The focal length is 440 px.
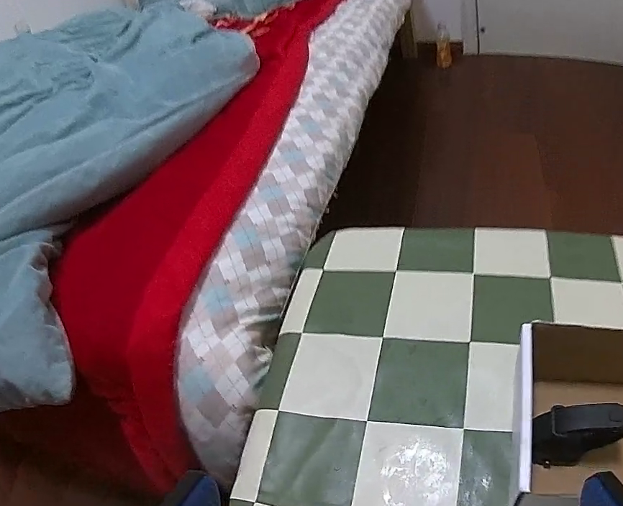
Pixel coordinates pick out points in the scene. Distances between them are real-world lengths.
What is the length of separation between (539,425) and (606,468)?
0.068 meters

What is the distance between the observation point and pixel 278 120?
673 mm

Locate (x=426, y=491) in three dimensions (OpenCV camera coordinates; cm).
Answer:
(7.6, 16.4, 26.5)

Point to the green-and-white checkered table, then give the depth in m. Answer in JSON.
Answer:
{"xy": [394, 405], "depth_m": 0.322}

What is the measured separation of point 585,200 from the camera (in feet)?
3.449

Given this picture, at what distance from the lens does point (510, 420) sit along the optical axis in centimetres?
28.4

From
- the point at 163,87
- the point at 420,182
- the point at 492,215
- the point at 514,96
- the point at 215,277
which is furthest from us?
the point at 514,96

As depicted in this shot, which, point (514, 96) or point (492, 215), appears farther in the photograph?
point (514, 96)

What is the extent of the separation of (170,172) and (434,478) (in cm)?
51.2

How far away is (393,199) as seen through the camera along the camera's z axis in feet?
3.994

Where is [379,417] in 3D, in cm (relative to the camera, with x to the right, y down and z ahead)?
(5.0, 12.5, 31.8)

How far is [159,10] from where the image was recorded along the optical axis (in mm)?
859

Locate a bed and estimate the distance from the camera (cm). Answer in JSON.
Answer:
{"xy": [121, 160], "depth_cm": 56.8}

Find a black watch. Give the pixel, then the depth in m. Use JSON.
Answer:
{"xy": [581, 430], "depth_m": 0.218}

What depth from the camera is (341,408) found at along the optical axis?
1.088 feet

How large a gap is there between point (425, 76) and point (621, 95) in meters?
0.870

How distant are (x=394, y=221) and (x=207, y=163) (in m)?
0.662

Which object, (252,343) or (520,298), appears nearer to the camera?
(520,298)

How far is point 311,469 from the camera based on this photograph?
0.301 metres

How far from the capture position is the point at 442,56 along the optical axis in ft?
6.254
